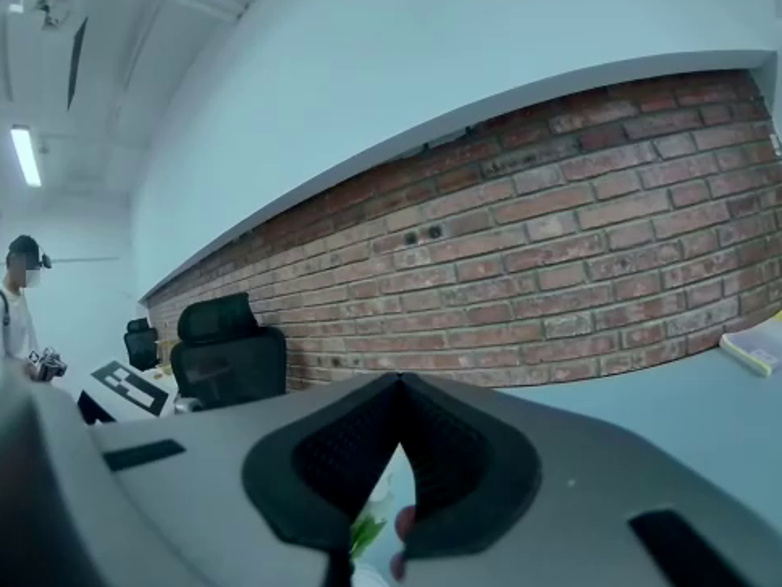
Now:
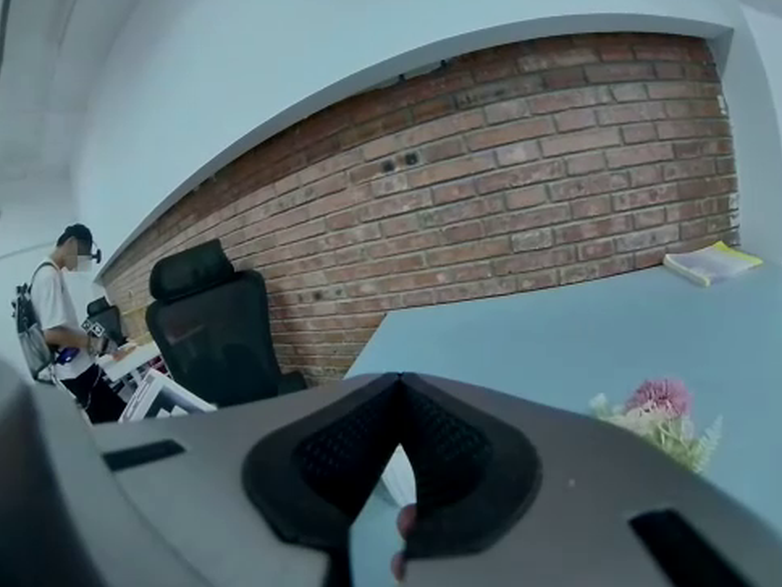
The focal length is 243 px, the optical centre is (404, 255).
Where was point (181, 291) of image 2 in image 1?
[207, 337]
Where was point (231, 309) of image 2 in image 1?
[251, 362]
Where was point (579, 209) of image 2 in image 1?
[623, 289]
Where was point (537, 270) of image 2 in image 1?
[573, 360]
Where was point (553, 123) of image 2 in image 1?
[591, 190]
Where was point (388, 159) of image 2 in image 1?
[411, 231]
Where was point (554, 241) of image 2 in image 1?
[594, 327]
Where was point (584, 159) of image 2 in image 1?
[628, 230]
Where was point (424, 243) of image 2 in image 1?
[446, 322]
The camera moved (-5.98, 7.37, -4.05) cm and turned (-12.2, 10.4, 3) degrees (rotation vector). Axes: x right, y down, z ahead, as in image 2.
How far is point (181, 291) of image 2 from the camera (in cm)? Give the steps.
Same point in image 1: (207, 337)
Lens distortion: too large to triangulate
Estimated depth ~ 73.7 cm
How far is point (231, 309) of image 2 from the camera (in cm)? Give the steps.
Same point in image 1: (251, 362)
Lens distortion: too large to triangulate
Estimated depth ~ 78.5 cm
